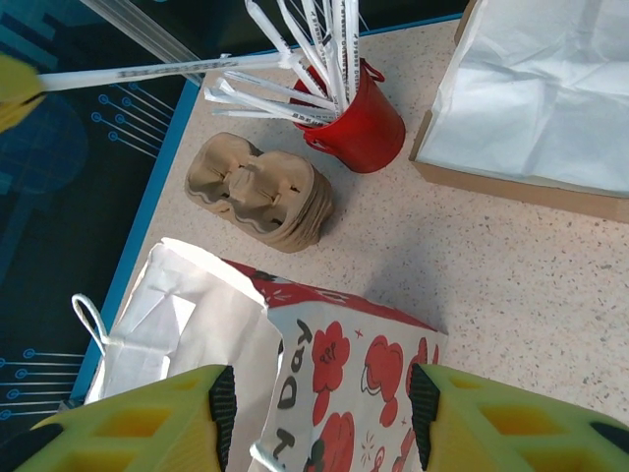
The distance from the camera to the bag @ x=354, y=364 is 23.6 cm.
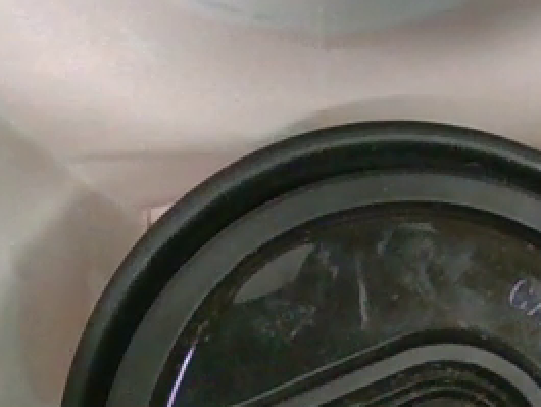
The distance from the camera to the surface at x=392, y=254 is 9.1 cm.
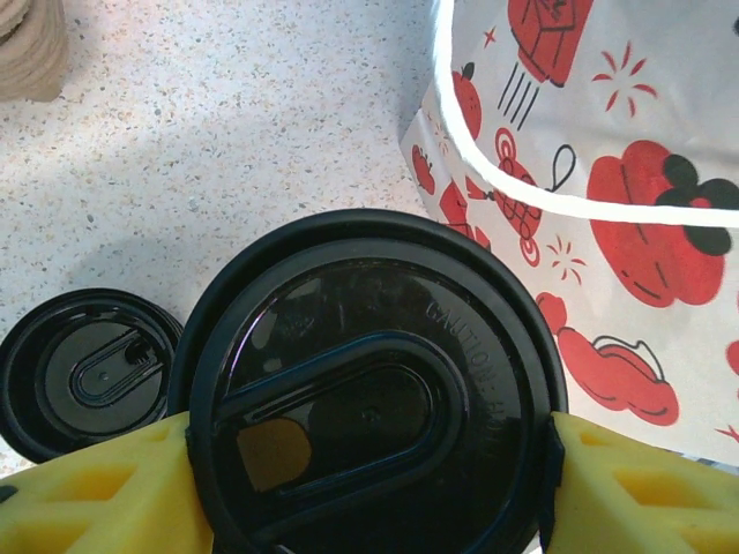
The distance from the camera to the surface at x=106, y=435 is 23.5 cm.
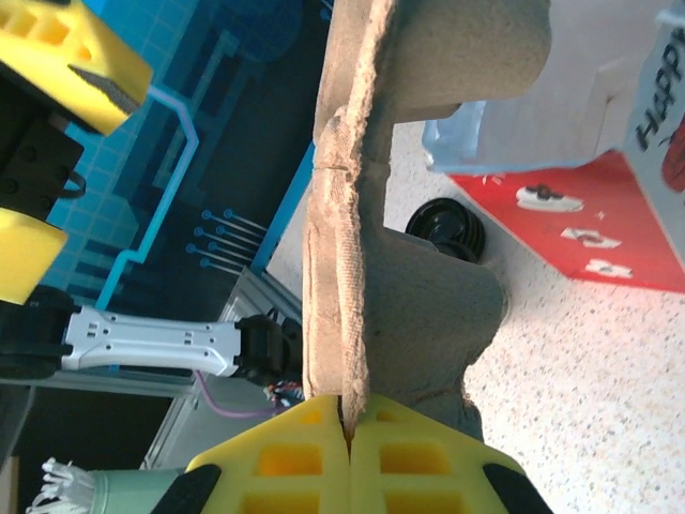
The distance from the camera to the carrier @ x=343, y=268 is 7.6 cm.
